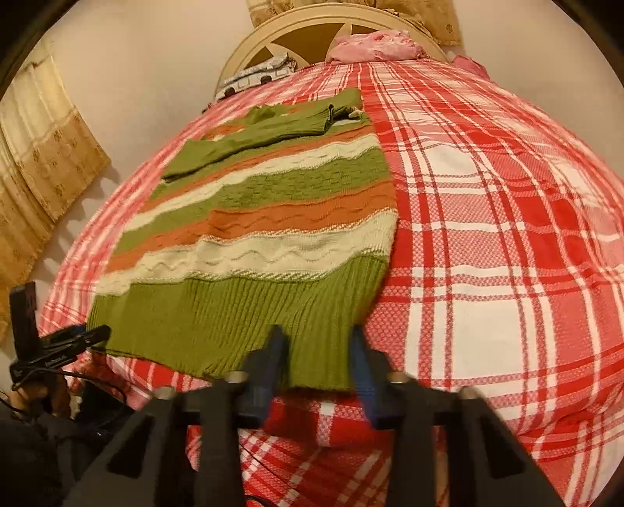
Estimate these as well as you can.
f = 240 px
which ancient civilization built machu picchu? the inca
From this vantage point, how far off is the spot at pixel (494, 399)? Roughly 7.9cm
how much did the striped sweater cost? can't tell from the photo
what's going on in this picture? a green, orange and cream striped knit sweater is lying on a bed with a red and white plaid cover, with dark gripper jaws in the foreground.
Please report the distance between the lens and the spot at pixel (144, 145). Roughly 145.6cm
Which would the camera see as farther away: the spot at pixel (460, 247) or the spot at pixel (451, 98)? The spot at pixel (451, 98)
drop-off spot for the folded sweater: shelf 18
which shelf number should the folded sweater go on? shelf 18
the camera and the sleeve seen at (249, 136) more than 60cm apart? Nope
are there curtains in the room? yes, patterned yellowish ones
